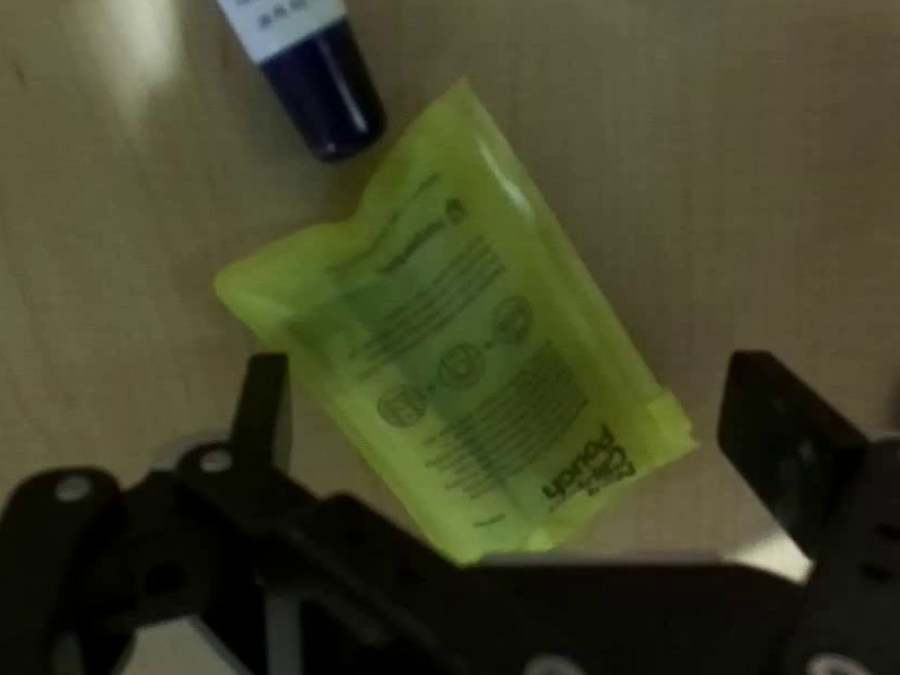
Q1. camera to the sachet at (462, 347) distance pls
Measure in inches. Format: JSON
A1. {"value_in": 6.3}

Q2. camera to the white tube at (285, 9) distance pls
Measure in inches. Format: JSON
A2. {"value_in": 5.3}

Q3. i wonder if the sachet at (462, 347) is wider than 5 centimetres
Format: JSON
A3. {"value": true}

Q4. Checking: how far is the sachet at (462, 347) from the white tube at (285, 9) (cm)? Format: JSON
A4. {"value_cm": 7.1}

